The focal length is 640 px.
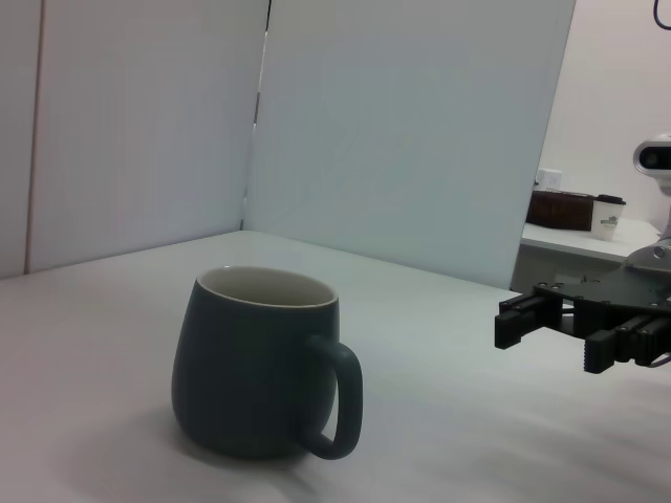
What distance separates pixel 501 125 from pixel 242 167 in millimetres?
373

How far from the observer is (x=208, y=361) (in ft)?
1.092

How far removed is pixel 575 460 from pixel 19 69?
0.511 m

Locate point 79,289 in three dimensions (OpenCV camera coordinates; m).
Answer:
(-0.225, 0.032, 0.581)

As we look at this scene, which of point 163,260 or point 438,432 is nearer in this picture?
point 438,432

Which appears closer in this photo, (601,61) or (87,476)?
(87,476)

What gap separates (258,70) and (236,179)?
16.2cm

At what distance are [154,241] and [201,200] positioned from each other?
0.110 metres

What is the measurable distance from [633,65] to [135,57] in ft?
7.470

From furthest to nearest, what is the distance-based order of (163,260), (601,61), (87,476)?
(601,61)
(163,260)
(87,476)

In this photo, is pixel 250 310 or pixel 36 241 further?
pixel 36 241

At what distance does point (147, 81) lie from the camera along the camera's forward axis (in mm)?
694

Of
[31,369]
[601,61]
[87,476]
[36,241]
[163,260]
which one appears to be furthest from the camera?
[601,61]

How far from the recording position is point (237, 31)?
33.73 inches

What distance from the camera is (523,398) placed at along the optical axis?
19.23 inches

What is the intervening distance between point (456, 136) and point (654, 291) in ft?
1.761

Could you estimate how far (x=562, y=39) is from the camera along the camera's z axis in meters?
0.826

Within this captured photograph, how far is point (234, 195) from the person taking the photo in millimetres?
944

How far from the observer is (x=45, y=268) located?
2.006ft

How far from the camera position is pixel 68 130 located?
59.8 centimetres

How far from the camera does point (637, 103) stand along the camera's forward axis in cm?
244.2

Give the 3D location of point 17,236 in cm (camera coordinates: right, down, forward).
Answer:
(-27.4, -1.6, 56.9)

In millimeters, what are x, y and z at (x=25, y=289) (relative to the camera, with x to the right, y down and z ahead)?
(-261, 31, 557)
